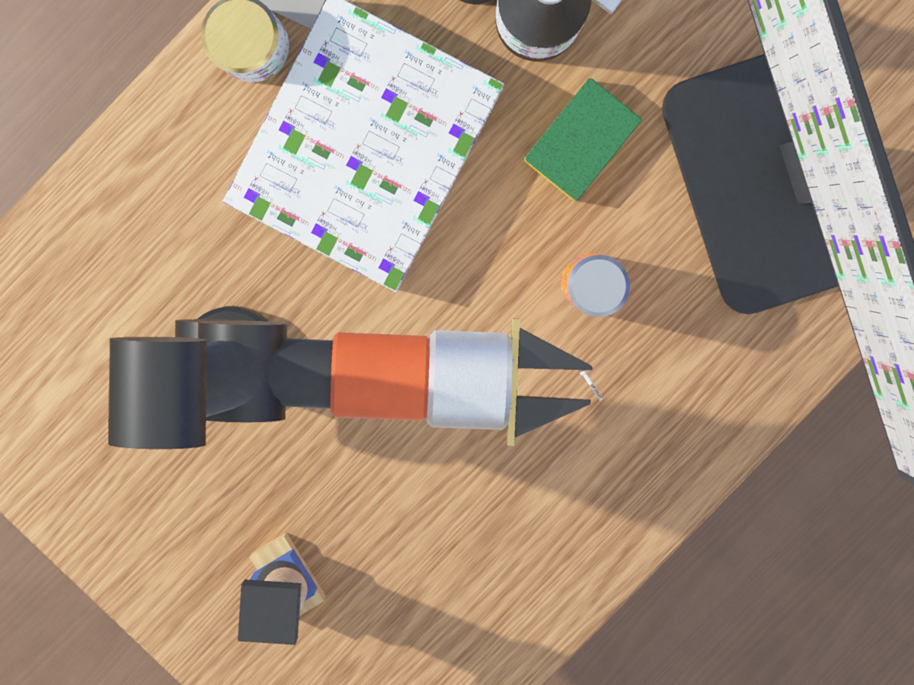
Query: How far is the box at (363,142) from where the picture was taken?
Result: 194 centimetres
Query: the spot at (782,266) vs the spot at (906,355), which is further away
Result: The spot at (782,266)
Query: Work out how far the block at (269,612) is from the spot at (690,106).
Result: 59 centimetres
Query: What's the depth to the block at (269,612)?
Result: 181 centimetres
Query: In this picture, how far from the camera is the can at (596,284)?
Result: 187 centimetres
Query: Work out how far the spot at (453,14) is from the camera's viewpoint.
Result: 200 centimetres
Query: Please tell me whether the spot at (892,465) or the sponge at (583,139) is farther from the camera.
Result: The spot at (892,465)
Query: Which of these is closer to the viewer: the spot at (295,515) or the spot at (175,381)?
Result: The spot at (175,381)
